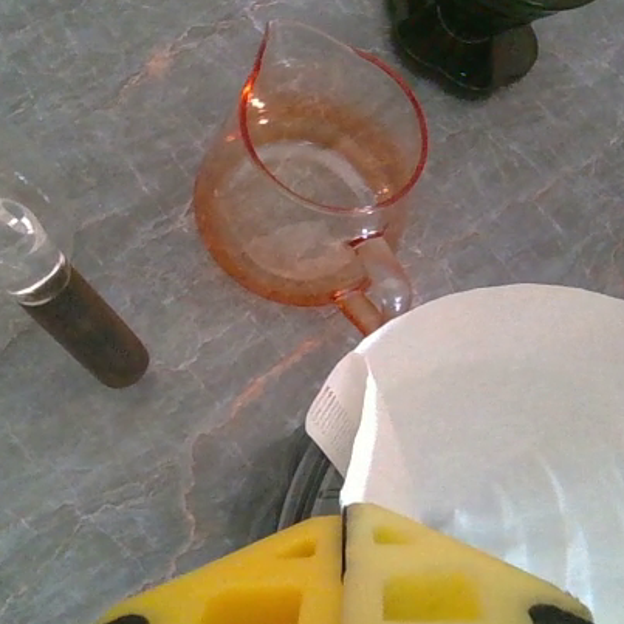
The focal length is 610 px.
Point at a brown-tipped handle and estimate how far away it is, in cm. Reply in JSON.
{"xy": [76, 316], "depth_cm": 20.2}
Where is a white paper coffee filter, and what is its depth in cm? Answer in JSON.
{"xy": [555, 428], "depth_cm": 12.6}
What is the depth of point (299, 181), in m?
0.318
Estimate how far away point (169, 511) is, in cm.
26.2
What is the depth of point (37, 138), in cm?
29.1
